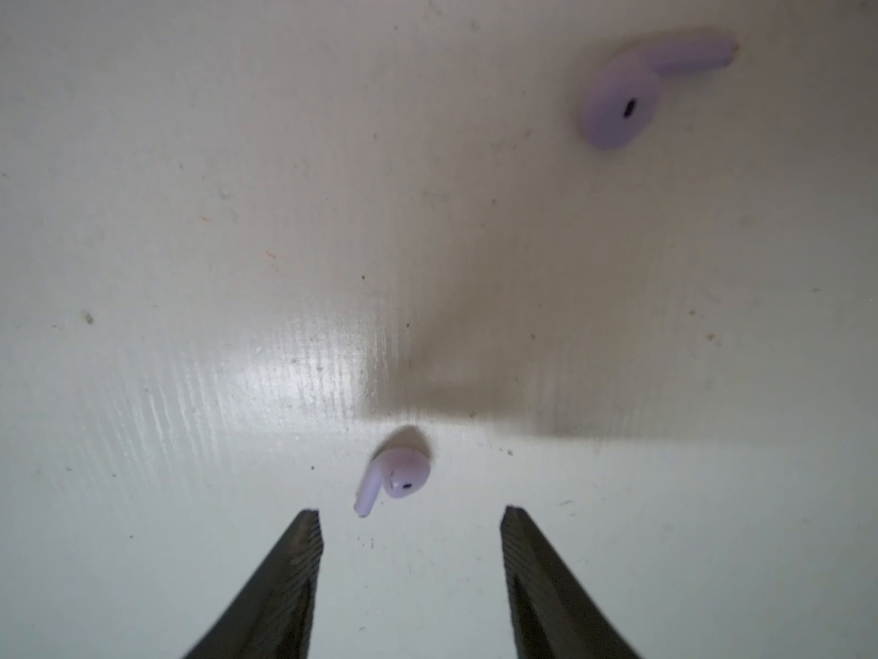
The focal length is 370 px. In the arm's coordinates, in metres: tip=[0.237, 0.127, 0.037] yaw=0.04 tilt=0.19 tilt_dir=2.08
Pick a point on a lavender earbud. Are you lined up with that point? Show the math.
Lavender earbud: pixel (623, 99)
Going straight down, the gripper lands at: (413, 469)
Error right in the picture: about 0.047 m
Error up in the picture: about 0.096 m
Picture right, in the arm's axes = (cos(yaw), sin(yaw)) = (cos(0.04), sin(0.04)) = (0.999, 0.040)
Picture up, in the arm's axes = (-sin(yaw), cos(yaw)) = (-0.040, 0.999)
Move = error right * picture right + error up * picture up = 0.047 * (0.999, 0.040) + 0.096 * (-0.040, 0.999) = (0.043, 0.098) m
Goal = tip + move = (0.237, 0.127) + (0.043, 0.098) = (0.280, 0.225) m
Length of the move = sqrt(0.043^2 + 0.098^2) = 0.107 m
Lined up (within 0.02 m)? 0.107 >= 0.02, so no
